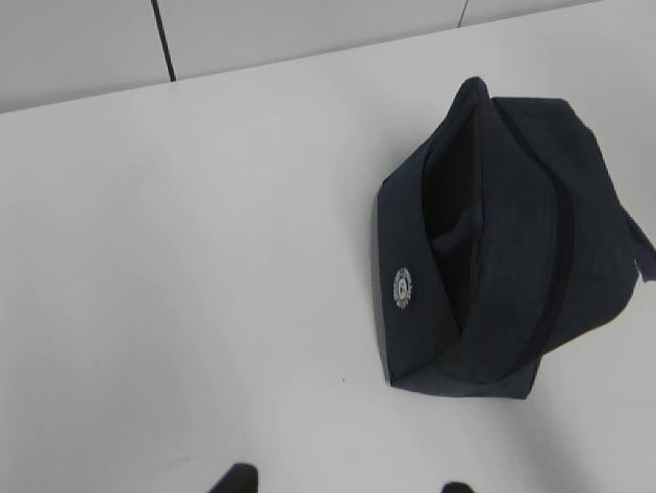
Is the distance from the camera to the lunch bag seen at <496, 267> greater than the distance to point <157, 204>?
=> no
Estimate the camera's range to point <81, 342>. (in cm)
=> It's roughly 41.3 cm from the lens.
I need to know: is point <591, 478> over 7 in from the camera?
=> yes
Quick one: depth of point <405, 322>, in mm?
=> I'd say 392 mm.
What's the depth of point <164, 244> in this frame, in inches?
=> The camera is 17.7 in from point <164, 244>.
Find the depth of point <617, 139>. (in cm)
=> Estimated at 53.9 cm.
